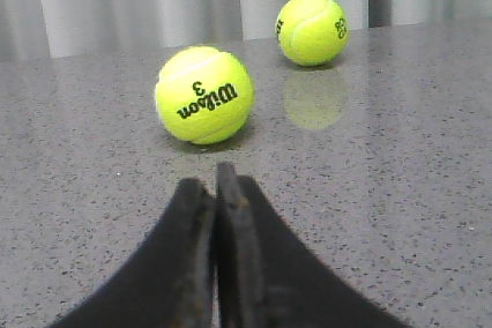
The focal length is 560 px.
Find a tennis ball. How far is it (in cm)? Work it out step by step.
Location: (203, 94)
Opposite edges: (155, 95), (253, 95)
Span in the image = 253 - 155 = 98 px
Physical span ≈ 6.7 cm
Depth = focal length × physical span / span in the image = 560 × 6.7 / 98 = 38.3 cm
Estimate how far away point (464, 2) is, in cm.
68.4
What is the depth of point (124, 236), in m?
0.301
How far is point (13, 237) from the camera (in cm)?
31.1
